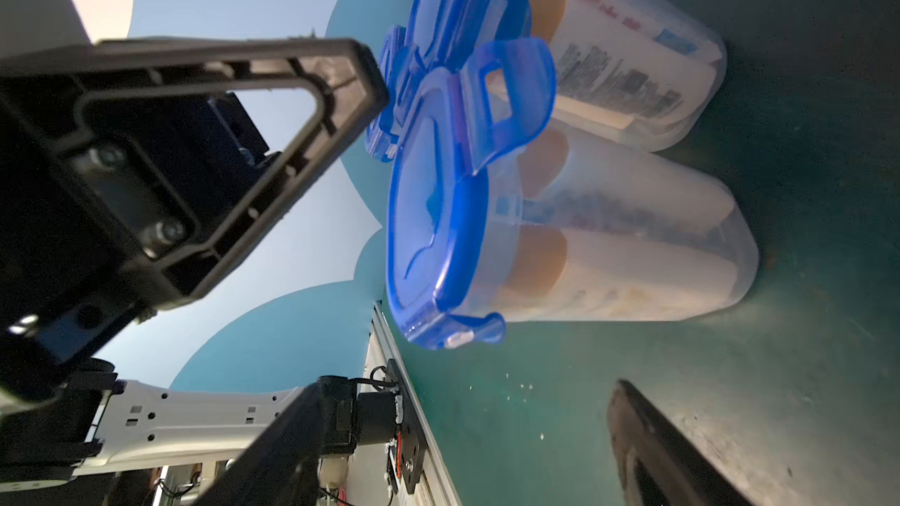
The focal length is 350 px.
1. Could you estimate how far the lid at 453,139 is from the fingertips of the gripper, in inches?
2.7
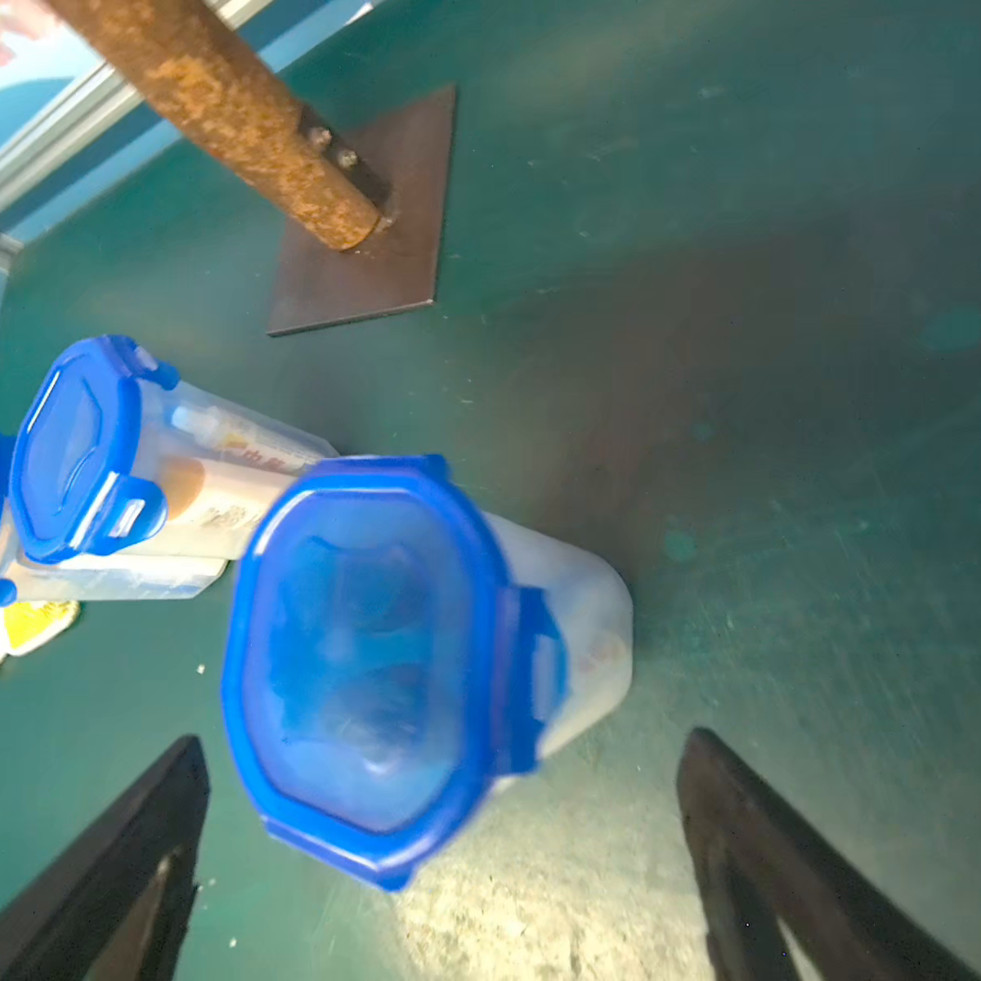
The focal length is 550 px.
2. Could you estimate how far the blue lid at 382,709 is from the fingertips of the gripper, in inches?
1.0
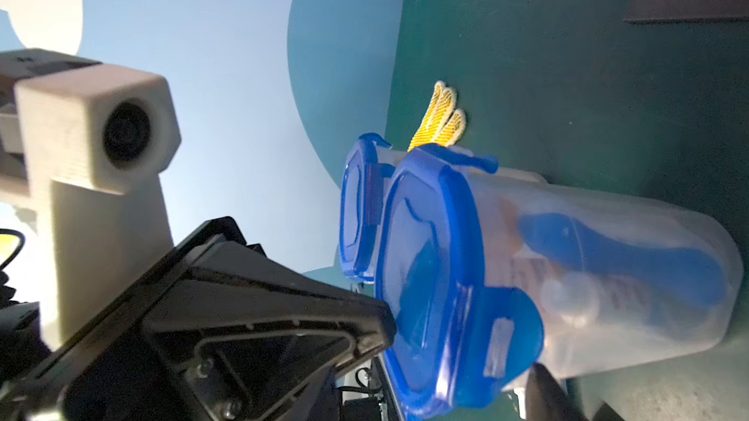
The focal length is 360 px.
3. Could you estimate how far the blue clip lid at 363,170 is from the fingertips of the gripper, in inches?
5.6
